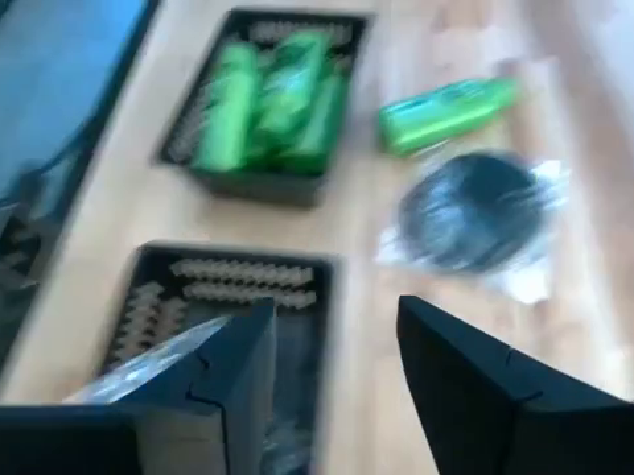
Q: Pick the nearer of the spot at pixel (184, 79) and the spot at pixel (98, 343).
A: the spot at pixel (98, 343)
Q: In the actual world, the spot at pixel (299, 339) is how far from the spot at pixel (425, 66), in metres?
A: 0.248m
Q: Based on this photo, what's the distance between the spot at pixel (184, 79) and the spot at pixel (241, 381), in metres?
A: 0.368m
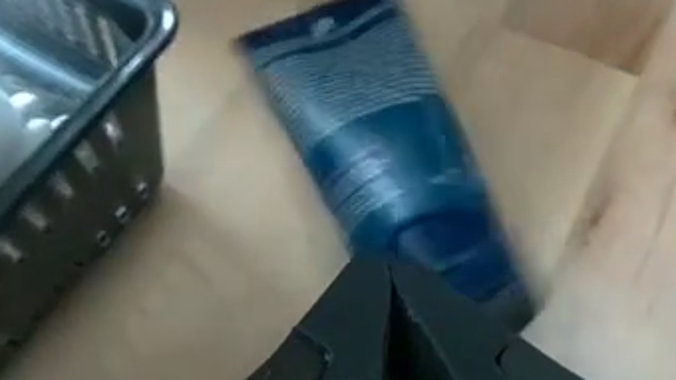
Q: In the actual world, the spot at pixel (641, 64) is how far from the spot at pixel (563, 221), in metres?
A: 0.050m
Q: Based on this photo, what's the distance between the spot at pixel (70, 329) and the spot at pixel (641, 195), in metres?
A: 0.132m
